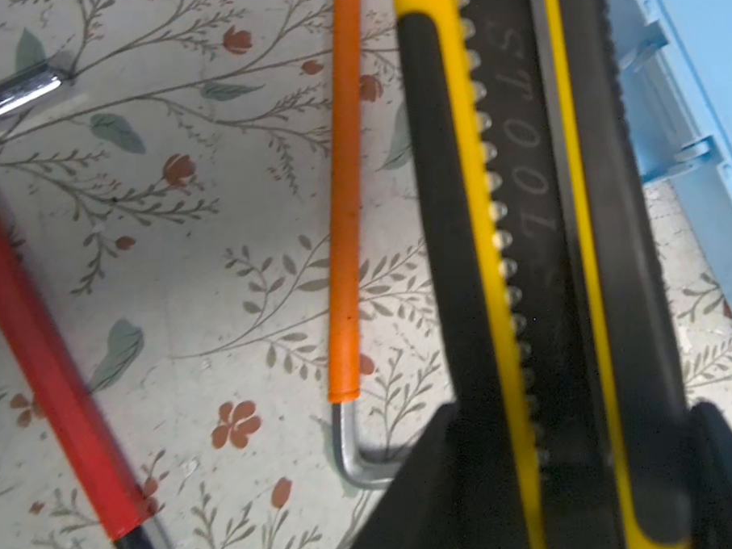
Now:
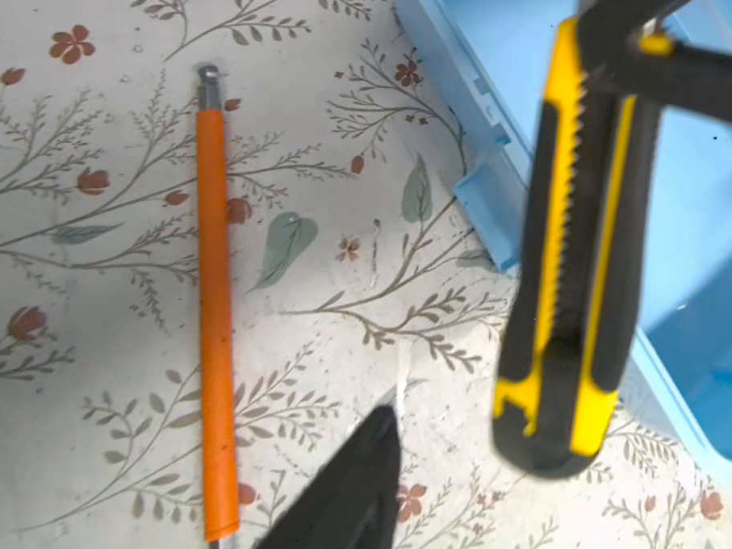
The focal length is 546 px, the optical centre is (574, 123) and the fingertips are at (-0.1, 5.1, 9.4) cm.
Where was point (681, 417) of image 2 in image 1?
out of view
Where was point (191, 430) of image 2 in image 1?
[319, 295]
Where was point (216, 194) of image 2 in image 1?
[349, 68]
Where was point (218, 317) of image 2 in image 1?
[347, 192]
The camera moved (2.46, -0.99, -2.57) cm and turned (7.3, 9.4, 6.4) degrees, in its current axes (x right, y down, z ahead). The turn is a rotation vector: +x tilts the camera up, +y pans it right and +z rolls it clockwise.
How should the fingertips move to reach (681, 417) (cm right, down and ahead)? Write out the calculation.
In image 1: out of view, so can't triangulate
Depth ≈ 20.1 cm
Right of the camera ≈ 4.0 cm
Down from the camera ≈ 10.1 cm
Offset = (right, down, depth) - fingertips = (4.0, 10.1, 20.1) - (-0.1, 5.1, 9.4) = (4.1, 5.0, 10.7) cm
Between the fingers? no
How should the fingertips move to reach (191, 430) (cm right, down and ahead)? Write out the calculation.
In image 1: (319, 295)
Lens distortion: small
Without the rotation = (319, 295) rotated by (-7.3, -9.4, -6.4) degrees = (210, 435)
Disparity in x = 210 - 191 = 19 px
Pixels from centre = 210 - 574 = -364 px
Depth = (focal length * move right - pixels from centre * move ahead) / disparity = (546 * 2.46 - (-364) * (-2.57)) / 19 = (1343.16 - 935.48) / 19 = 407.68 / 19 = 21.5 cm
Right of the camera ≈ -15.1 cm
Down from the camera ≈ 11.3 cm
Offset = (right, down, depth) - fingertips = (-15.1, 11.3, 21.5) - (-0.1, 5.1, 9.4) = (-15.0, 6.2, 12.1) cm
Between the fingers? no
